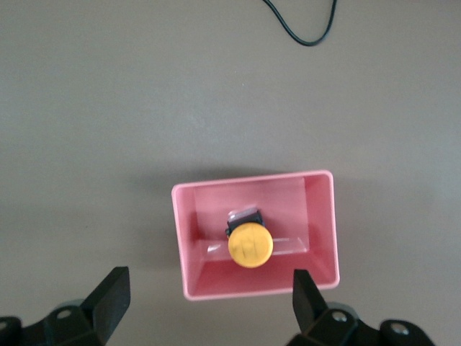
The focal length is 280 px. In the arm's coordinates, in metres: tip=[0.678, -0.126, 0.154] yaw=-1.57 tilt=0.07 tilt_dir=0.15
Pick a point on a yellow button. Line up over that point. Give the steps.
Yellow button: pixel (250, 241)
Where the gripper would land: (223, 219)
Offset right in the picture ≈ 0.026 m
Offset up in the picture ≈ -0.001 m
Picture right, in the arm's axes = (cos(yaw), sin(yaw)) = (cos(-1.57), sin(-1.57)) = (0.001, -1.000)
Picture up, in the arm's axes = (-sin(yaw), cos(yaw)) = (1.000, 0.001)
Move = offset right × picture right + offset up × picture up = 0.026 × (0.001, -1.000) + (-0.001) × (1.000, 0.001) = (-0.001, -0.026) m
New position = tip + move = (0.678, -0.126) + (-0.001, -0.026) = (0.677, -0.152) m
Distance to move = √((-0.001)² + (-0.026)²) = 0.026 m
Lined up already (within 0.02 m)? 0.026 ≥ 0.02, so no
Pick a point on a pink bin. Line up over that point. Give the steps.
Pink bin: pixel (295, 202)
Where the gripper would land: (223, 219)
Offset right in the picture ≈ 0.082 m
Offset up in the picture ≈ 0.019 m
Picture right, in the arm's axes = (cos(yaw), sin(yaw)) = (cos(-1.57), sin(-1.57)) = (0.001, -1.000)
Picture up, in the arm's axes = (-sin(yaw), cos(yaw)) = (1.000, 0.001)
Move = offset right × picture right + offset up × picture up = 0.082 × (0.001, -1.000) + 0.019 × (1.000, 0.001) = (0.019, -0.082) m
New position = tip + move = (0.678, -0.126) + (0.019, -0.082) = (0.697, -0.208) m
Distance to move = √(0.019² + (-0.082)²) = 0.084 m
Lined up already (within 0.02 m)? 0.084 ≥ 0.02, so no
